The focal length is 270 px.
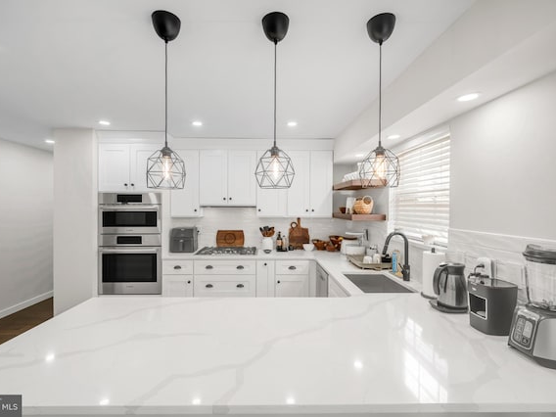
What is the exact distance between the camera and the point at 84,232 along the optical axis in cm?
317

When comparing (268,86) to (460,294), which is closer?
(460,294)

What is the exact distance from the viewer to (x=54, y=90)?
2089 millimetres

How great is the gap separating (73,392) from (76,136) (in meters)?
3.29

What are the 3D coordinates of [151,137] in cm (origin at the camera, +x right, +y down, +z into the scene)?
(-161, -90, 337)

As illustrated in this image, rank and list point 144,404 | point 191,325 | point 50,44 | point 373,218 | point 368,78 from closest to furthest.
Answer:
point 144,404 → point 191,325 → point 50,44 → point 368,78 → point 373,218

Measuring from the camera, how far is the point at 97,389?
796mm

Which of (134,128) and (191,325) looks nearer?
(191,325)

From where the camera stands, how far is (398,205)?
9.22 feet

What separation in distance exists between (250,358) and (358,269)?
1.94 m

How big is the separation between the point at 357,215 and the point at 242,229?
1718mm

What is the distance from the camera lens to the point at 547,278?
1.17 m

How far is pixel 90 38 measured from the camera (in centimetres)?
145

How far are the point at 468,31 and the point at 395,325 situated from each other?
1403 mm

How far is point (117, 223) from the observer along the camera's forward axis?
132 inches

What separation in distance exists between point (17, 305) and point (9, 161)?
83.7 inches

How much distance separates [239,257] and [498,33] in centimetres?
290

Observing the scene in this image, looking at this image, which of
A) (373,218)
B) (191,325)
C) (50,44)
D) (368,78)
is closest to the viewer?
(191,325)

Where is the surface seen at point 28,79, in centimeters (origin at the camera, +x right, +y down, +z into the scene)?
(-182, -94, 190)

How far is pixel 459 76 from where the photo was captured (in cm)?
134

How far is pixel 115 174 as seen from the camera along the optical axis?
11.0ft

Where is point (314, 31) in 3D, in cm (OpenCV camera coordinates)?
(19, -93, 143)

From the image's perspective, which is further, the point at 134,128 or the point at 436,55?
the point at 134,128
